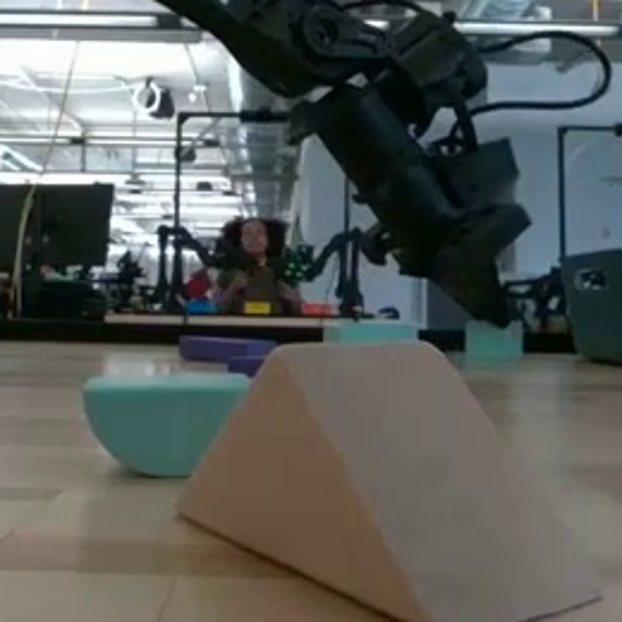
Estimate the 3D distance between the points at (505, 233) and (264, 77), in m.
0.202
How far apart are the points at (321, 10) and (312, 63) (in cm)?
3.6
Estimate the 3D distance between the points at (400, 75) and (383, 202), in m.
0.092
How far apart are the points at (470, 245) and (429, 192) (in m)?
0.074
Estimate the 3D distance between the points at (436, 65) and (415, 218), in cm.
11.2
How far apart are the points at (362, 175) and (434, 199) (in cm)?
5.3
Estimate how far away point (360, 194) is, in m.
0.569
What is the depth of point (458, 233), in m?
0.497
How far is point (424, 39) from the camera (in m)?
0.570
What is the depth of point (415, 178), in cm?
54.6
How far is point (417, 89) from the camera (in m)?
0.556
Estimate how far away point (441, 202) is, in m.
0.552
